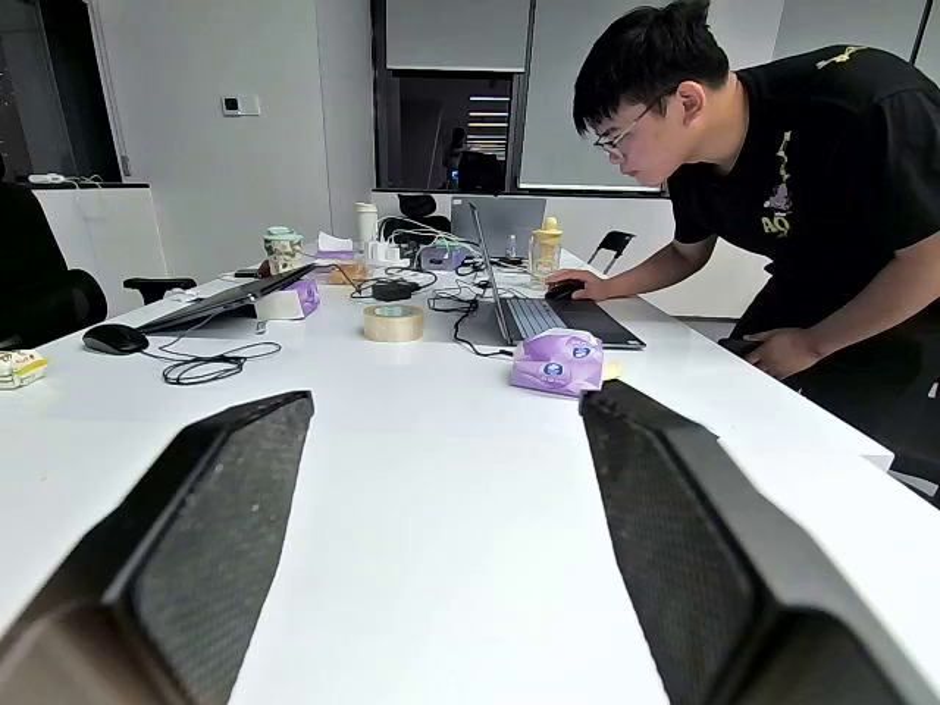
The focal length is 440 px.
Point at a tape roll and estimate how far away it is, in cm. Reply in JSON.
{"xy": [392, 322], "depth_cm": 75.7}
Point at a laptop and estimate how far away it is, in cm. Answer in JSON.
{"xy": [536, 301], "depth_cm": 99.9}
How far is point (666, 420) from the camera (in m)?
0.074
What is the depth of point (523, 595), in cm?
30.1
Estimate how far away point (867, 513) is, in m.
0.386
